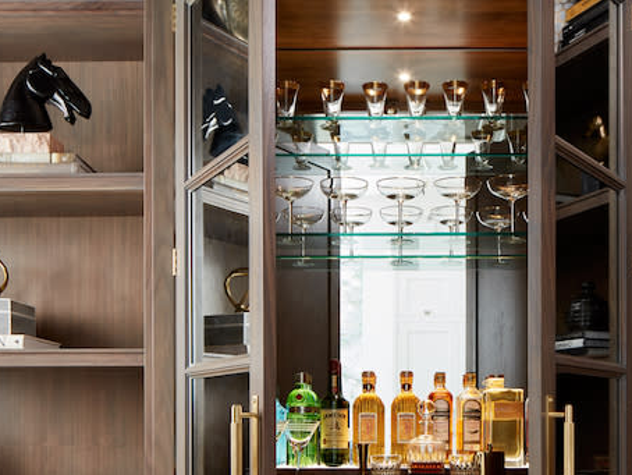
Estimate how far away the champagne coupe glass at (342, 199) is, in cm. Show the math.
Opposite edges: (319, 186), (368, 186)
Actual size ~ 13.5 cm
Size in pixels = 368 - 319 = 49 px
Focal length ~ 1150 px
Depth = focal length * actual size / size in pixels = 1150 * 13.5 / 49 = 316.8 cm
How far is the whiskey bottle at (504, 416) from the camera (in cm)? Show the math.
Opposite edges: (505, 378), (505, 467)
Actual size ~ 24.8 cm
Size in pixels = 467 - 378 = 89 px
Depth = focal length * actual size / size in pixels = 1150 * 24.8 / 89 = 320.4 cm
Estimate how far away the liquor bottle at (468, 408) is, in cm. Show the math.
Opposite edges: (467, 372), (468, 453)
Actual size ~ 22.5 cm
Size in pixels = sqrt((468 - 467)**2 + (453 - 372)**2) = 81 px
Depth = focal length * actual size / size in pixels = 1150 * 22.5 / 81 = 319.4 cm
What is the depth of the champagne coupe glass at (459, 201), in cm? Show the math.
Opposite edges: (432, 184), (482, 184)
Actual size ~ 13.6 cm
Size in pixels = 482 - 432 = 50 px
Depth = focal length * actual size / size in pixels = 1150 * 13.6 / 50 = 312.8 cm
